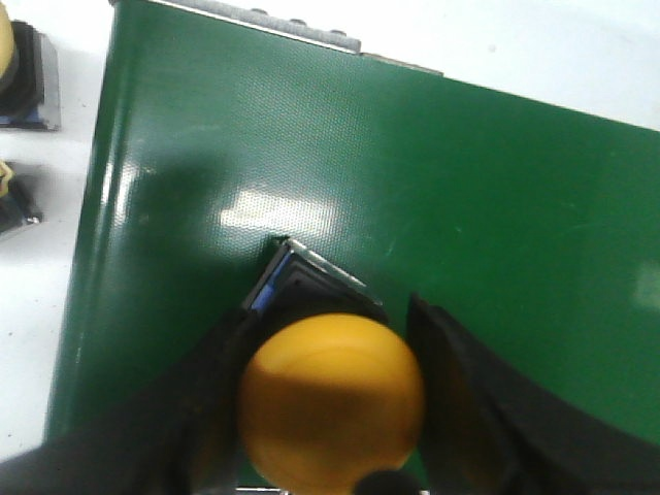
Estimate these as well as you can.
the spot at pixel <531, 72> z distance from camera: 268 millimeters
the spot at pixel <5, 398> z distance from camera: 213 millimeters
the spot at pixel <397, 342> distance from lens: 113 millimeters
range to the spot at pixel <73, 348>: 157 millimeters
